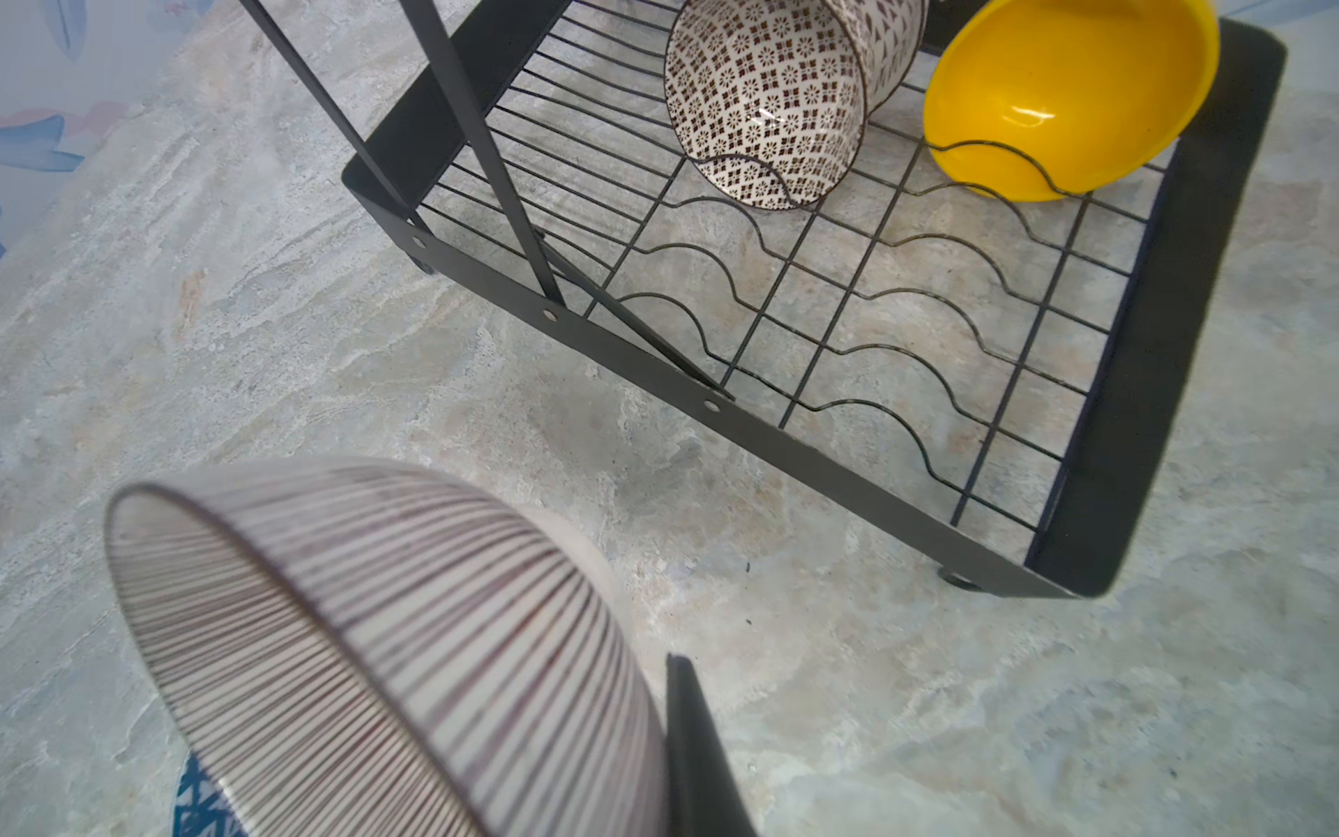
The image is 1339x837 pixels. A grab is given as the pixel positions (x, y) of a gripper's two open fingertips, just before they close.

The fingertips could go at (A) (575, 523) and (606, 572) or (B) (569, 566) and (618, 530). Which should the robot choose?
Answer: B

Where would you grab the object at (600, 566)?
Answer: [[569, 567], [612, 527]]

